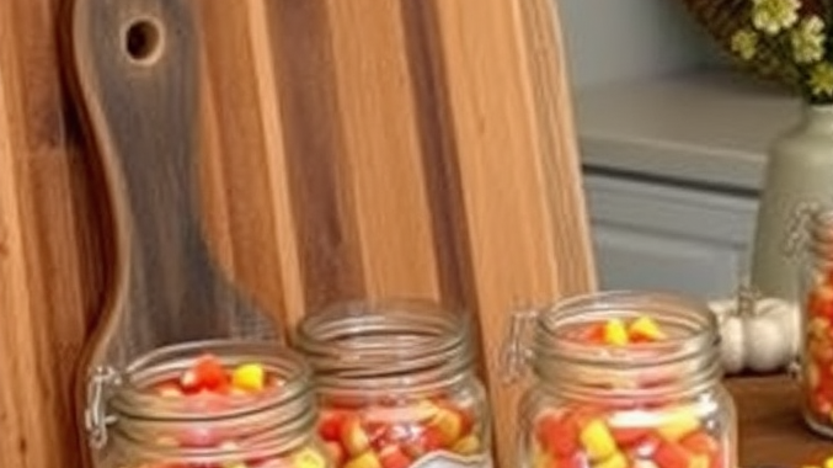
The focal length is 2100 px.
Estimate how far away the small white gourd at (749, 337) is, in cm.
147.7
